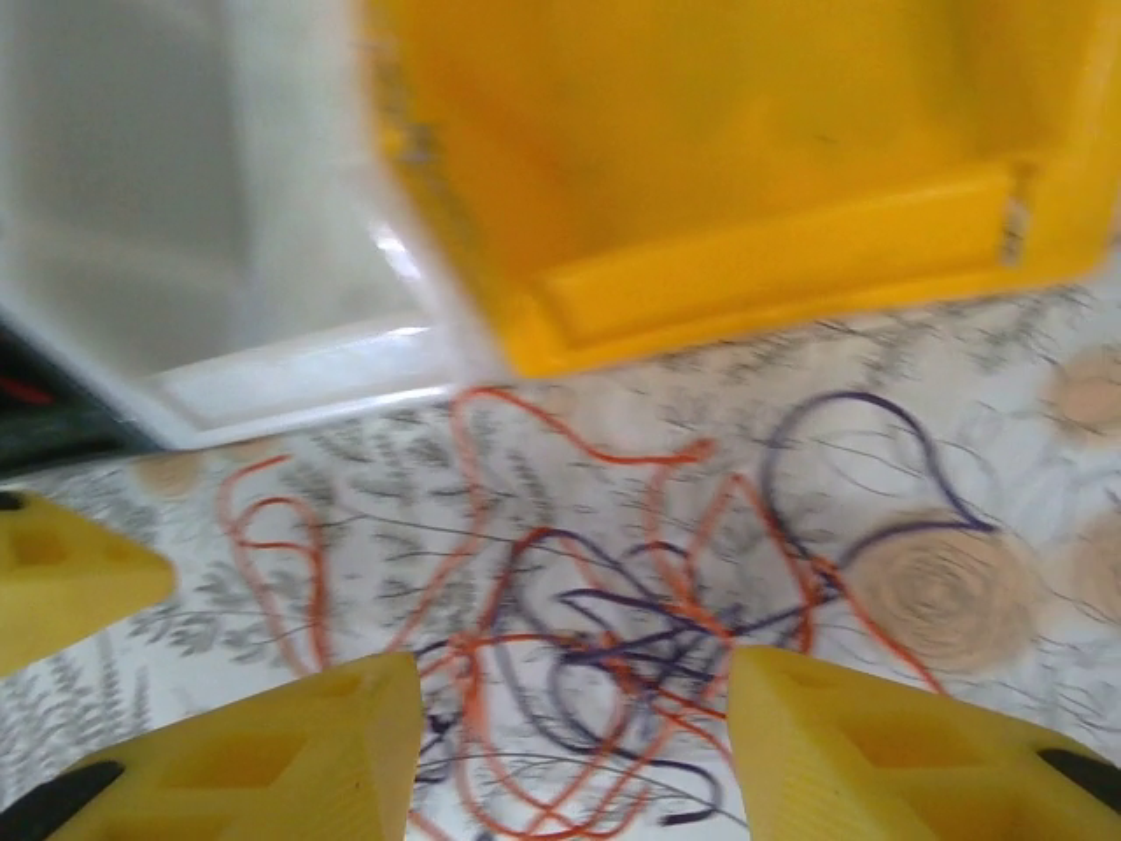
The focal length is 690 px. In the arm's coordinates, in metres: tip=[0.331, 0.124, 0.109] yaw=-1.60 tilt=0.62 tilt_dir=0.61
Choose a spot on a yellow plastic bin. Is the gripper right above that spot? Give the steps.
Yellow plastic bin: pixel (643, 176)
Spot straight below the gripper: (711, 569)
Offset right in the image ≈ -0.014 m
Offset up in the image ≈ 0.105 m
Image right, in the arm's axes = (cos(yaw), sin(yaw)) = (cos(-1.60), sin(-1.60)) = (-0.029, -1.000)
Image up, in the arm's axes = (-sin(yaw), cos(yaw)) = (1.000, -0.029)
Move = offset right × image right + offset up × image up = -0.014 × (-0.029, -1.000) + 0.105 × (1.000, -0.029) = (0.105, 0.011) m
New position = tip + move = (0.331, 0.124) + (0.105, 0.011) = (0.436, 0.135) m
Distance to move = √(0.105² + 0.011²) = 0.106 m
Lined up (within 0.02 m)? 0.106 ≥ 0.02, so no
